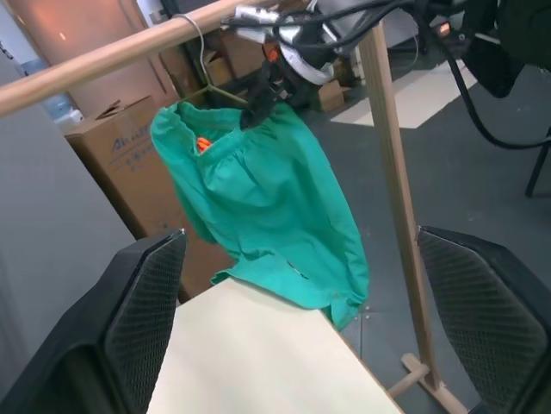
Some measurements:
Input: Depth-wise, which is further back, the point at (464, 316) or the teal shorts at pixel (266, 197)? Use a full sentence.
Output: Between the point at (464, 316) and the teal shorts at pixel (266, 197), the object deeper in the scene is the teal shorts at pixel (266, 197).
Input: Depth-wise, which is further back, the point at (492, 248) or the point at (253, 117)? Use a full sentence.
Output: Between the point at (492, 248) and the point at (253, 117), the object deeper in the scene is the point at (253, 117).
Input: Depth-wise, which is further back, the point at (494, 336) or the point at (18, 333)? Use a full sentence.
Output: Between the point at (494, 336) and the point at (18, 333), the object deeper in the scene is the point at (18, 333).
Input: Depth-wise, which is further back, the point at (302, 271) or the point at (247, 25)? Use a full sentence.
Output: Between the point at (302, 271) and the point at (247, 25), the object deeper in the scene is the point at (302, 271).
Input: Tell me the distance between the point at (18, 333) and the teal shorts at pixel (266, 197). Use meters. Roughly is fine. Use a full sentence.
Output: The segment joining the point at (18, 333) and the teal shorts at pixel (266, 197) has a length of 0.52 m.
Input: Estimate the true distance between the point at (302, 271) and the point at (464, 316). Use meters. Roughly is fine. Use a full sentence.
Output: The straight-line distance between the point at (302, 271) and the point at (464, 316) is 0.35 m.
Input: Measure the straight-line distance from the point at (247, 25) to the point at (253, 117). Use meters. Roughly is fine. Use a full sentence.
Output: The segment joining the point at (247, 25) and the point at (253, 117) has a length of 0.10 m.
